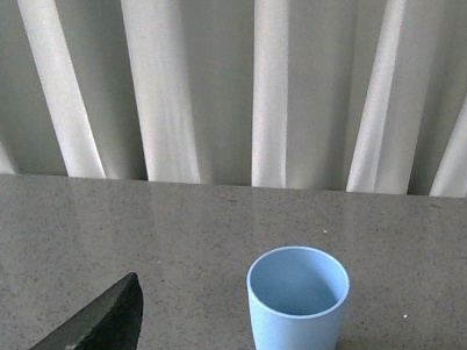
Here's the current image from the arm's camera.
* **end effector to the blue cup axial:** 16 cm
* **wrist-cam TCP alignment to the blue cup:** 0 cm to the left, 17 cm down
